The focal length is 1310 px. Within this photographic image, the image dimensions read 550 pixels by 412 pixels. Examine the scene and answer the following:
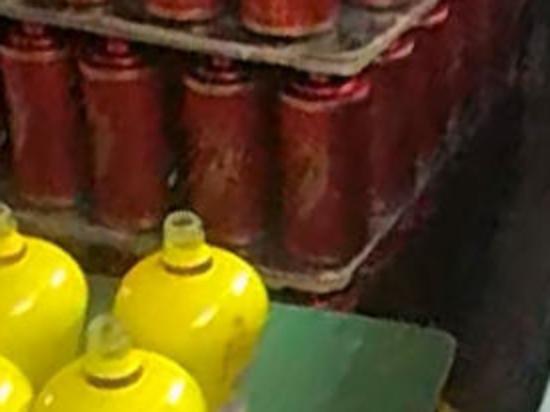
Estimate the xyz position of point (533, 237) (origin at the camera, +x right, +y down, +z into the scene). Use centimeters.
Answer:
(31.1, 3.7, 156.1)

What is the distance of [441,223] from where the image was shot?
61.70 inches

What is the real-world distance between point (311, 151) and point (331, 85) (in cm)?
7.4

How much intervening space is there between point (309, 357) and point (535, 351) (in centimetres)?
37.6

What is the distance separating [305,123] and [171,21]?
0.152m

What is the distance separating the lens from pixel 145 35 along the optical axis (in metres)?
1.227

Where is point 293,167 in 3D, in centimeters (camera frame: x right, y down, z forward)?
(1.7, -3.6, 122.7)

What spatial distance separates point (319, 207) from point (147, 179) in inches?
7.16

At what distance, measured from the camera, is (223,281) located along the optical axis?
0.957 meters

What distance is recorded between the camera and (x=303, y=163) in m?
1.217

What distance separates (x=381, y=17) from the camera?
49.75 inches

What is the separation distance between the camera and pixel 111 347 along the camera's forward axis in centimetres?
83.4

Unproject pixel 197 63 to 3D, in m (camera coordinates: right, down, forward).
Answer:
(-0.070, -0.130, 1.222)

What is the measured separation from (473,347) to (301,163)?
38.1 cm

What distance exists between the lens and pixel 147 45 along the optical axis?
123.6 cm

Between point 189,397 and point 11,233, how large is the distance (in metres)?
0.194

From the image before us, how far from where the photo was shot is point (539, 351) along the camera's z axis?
146.0 cm

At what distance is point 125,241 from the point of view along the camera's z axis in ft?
4.479
